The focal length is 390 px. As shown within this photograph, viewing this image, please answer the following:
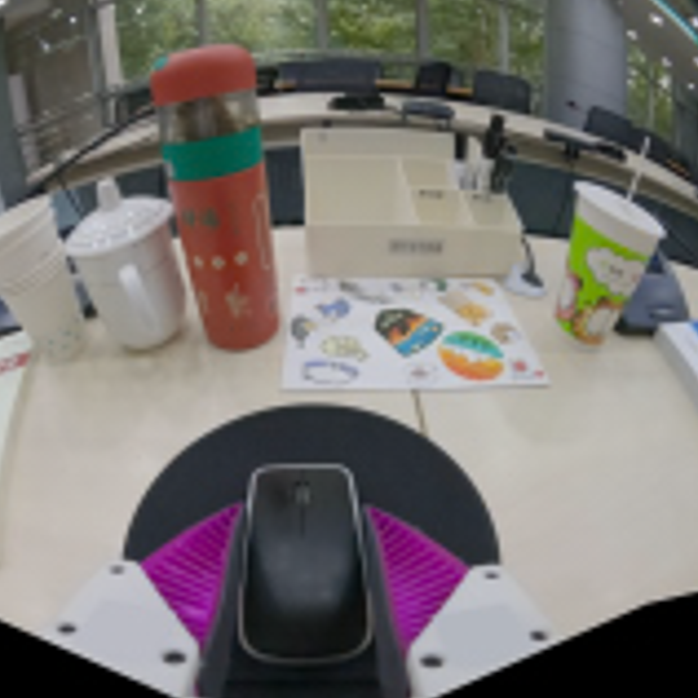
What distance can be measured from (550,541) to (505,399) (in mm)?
112

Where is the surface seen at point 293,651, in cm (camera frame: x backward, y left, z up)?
(-12.4, 1.9, -12.7)

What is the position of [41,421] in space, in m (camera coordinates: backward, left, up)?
(-0.233, 0.244, -0.057)

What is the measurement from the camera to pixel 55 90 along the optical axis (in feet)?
9.605

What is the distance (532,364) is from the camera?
29.7cm

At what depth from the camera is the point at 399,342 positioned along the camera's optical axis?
31.0 centimetres

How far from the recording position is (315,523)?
0.168m

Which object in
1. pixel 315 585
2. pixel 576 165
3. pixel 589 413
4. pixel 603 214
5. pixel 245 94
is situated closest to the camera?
pixel 315 585

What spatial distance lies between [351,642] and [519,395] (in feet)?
0.695

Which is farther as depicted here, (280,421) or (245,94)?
(280,421)

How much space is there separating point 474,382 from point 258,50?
16.600 ft

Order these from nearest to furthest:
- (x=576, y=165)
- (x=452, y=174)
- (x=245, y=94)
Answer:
(x=245, y=94), (x=452, y=174), (x=576, y=165)

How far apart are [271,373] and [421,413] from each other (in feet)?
0.370

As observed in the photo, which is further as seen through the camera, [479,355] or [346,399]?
[479,355]

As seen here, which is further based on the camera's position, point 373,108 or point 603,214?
point 373,108

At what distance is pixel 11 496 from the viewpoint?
0.590 ft

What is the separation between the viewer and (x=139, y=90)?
10.724 ft

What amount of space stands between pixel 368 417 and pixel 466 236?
0.702ft

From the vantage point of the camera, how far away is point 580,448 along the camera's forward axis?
0.779 ft

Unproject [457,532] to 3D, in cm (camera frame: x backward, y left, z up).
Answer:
(-19.2, -6.3, -10.0)

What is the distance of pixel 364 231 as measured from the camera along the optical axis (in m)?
0.345

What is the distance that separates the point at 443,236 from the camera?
354mm

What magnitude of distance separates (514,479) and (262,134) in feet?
4.402
